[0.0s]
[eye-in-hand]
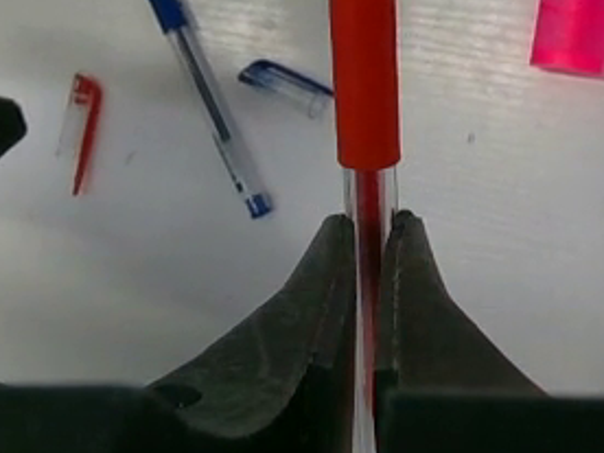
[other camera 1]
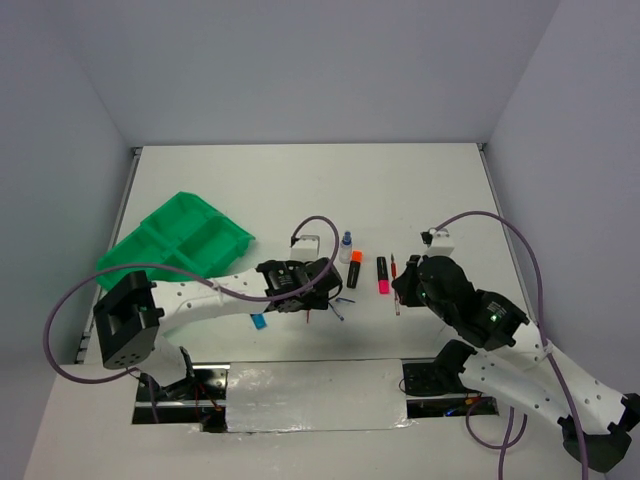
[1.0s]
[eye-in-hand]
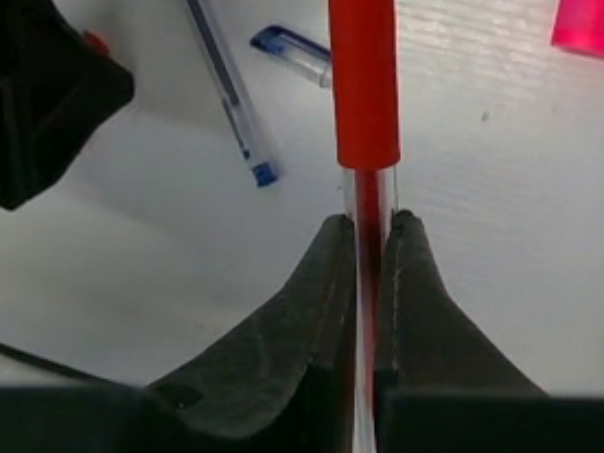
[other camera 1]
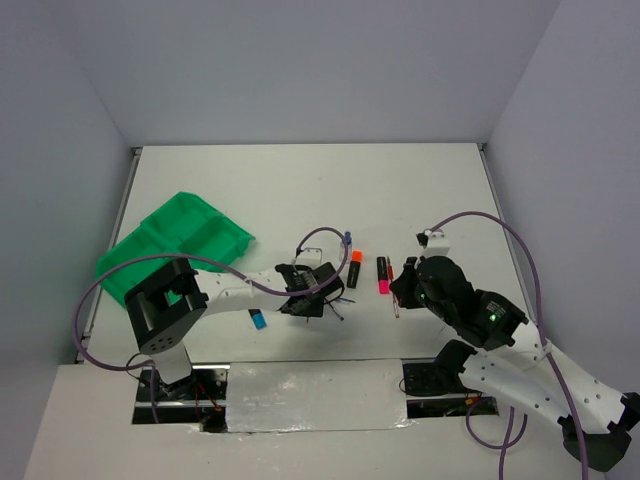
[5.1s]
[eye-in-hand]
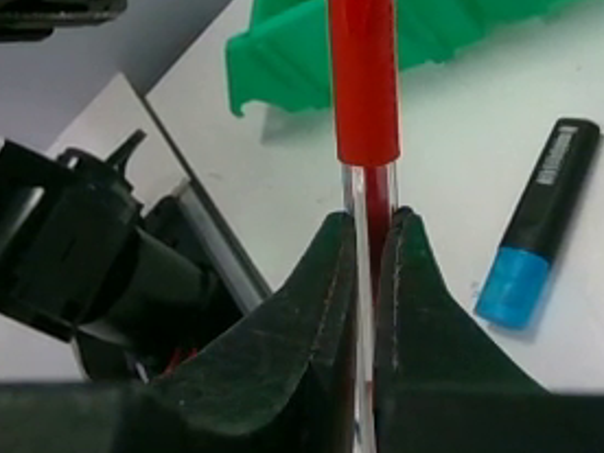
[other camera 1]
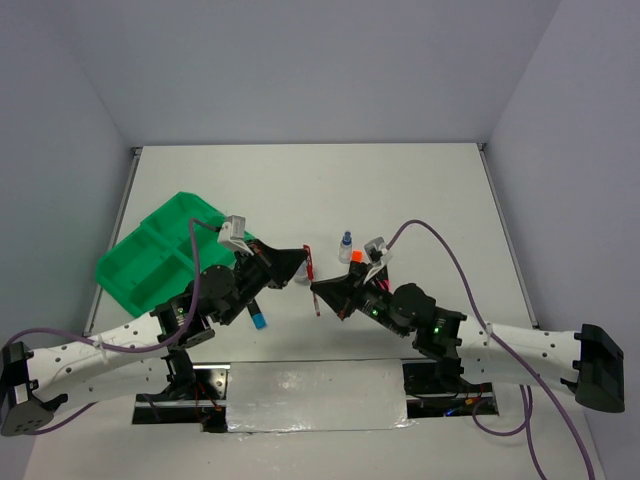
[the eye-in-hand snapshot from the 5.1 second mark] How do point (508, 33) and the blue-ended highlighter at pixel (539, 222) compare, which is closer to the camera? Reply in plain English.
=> The blue-ended highlighter at pixel (539, 222) is closest.
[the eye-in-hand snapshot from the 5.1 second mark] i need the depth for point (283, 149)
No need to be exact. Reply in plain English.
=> Point (283, 149) sits about 22 inches away.
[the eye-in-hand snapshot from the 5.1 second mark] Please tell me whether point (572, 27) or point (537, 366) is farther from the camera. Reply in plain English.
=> It would be point (572, 27).
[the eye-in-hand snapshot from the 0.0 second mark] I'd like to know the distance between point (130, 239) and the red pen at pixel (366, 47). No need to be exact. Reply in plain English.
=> They're about 10 inches apart.
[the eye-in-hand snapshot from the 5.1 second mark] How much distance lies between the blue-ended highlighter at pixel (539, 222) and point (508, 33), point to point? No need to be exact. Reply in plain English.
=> It's about 5 inches.
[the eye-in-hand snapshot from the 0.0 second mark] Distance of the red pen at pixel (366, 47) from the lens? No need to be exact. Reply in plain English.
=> About 5 inches from the camera.
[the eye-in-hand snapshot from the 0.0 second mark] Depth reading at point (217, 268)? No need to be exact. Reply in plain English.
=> Somewhere near 14 inches.
